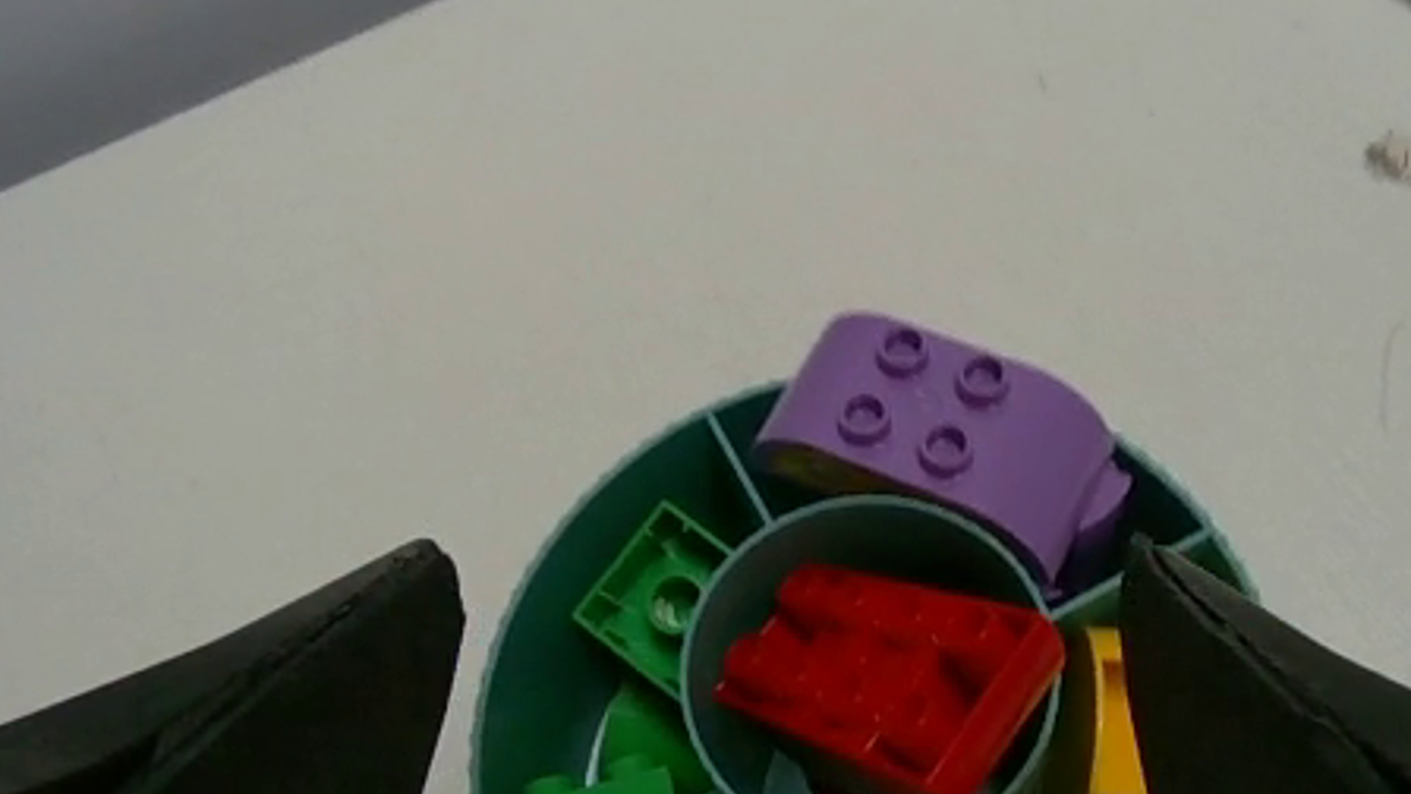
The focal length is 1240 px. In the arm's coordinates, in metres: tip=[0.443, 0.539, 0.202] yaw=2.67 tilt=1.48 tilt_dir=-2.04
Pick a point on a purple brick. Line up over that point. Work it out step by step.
Purple brick: pixel (949, 436)
Where the gripper would land: (821, 730)
Error right in the image ≈ 0.021 m
Error up in the image ≈ 0.052 m
Image right, in the arm's axes = (cos(yaw), sin(yaw)) = (cos(2.67), sin(2.67)) = (-0.891, 0.454)
Image up, in the arm's axes = (-sin(yaw), cos(yaw)) = (-0.454, -0.891)
Move = error right × image right + error up × image up = 0.021 × (-0.891, 0.454) + 0.052 × (-0.454, -0.891) = (-0.042, -0.037) m
New position = tip + move = (0.443, 0.539) + (-0.042, -0.037) = (0.401, 0.502) m
Length of the move = √((-0.042)² + (-0.037)²) = 0.056 m
Lined up to begin with (within 0.02 m)? 0.056 ≥ 0.02, so no
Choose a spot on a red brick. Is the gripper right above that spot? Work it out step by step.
Red brick: pixel (886, 678)
Where the gripper would land: (821, 730)
Error right in the image ≈ 0.010 m
Error up in the image ≈ 0.006 m
Image right, in the arm's axes = (cos(yaw), sin(yaw)) = (cos(2.67), sin(2.67)) = (-0.891, 0.454)
Image up, in the arm's axes = (-sin(yaw), cos(yaw)) = (-0.454, -0.891)
Move = error right × image right + error up × image up = 0.010 × (-0.891, 0.454) + 0.006 × (-0.454, -0.891) = (-0.012, -0.001) m
New position = tip + move = (0.443, 0.539) + (-0.012, -0.001) = (0.431, 0.538) m
Length of the move = √((-0.012)² + (-0.001)²) = 0.012 m
Lined up (within 0.02 m)? 0.012 < 0.02, so yes
